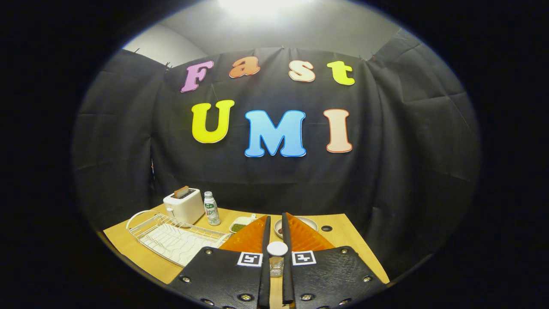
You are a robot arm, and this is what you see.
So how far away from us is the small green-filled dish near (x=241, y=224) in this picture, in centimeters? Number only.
59.3
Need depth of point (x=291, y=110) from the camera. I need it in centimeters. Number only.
78.4
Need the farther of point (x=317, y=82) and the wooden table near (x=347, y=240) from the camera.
point (x=317, y=82)
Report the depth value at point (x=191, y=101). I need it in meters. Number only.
0.770
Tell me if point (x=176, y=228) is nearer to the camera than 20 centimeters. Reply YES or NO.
NO
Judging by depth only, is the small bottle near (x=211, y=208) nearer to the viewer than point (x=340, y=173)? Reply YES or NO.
YES
